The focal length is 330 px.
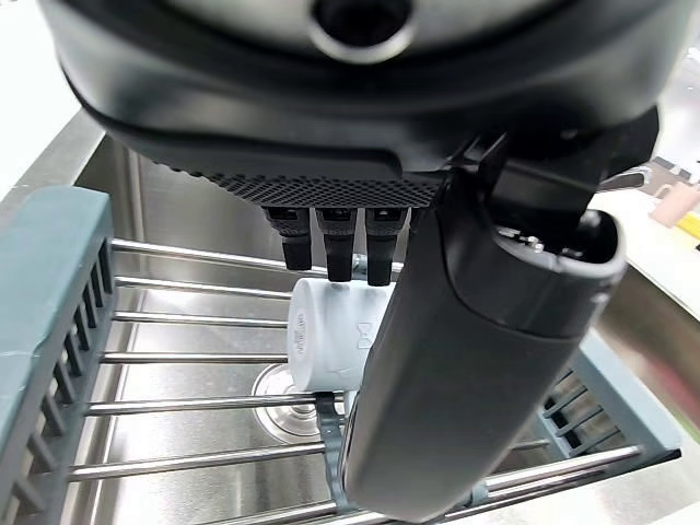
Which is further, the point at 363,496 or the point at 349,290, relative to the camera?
the point at 349,290

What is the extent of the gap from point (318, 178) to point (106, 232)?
183 mm

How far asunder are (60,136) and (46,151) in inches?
0.84

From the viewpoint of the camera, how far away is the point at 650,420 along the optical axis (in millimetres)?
212

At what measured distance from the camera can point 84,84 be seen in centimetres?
5.1

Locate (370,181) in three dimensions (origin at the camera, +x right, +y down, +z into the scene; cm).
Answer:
(0.1, -2.0, 6.9)

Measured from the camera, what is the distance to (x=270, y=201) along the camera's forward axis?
94mm

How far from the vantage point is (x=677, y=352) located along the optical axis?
0.447 m

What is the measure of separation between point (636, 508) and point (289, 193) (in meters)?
0.202

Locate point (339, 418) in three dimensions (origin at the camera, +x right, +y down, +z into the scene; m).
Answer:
(-0.014, 0.076, 0.178)

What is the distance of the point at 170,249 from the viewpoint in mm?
243

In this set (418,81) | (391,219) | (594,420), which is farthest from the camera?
(594,420)

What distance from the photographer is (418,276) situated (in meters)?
0.065

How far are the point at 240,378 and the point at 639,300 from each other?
56.4 centimetres

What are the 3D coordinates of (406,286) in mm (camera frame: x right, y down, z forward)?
(8, 2, 68)

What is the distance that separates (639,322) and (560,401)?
325mm

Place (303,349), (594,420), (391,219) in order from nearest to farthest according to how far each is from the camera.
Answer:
(391,219) → (303,349) → (594,420)

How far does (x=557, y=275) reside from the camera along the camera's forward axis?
0.053 metres

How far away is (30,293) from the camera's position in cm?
13.4

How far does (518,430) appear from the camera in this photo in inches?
2.77

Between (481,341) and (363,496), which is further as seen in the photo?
(363,496)

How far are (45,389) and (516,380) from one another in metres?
0.166
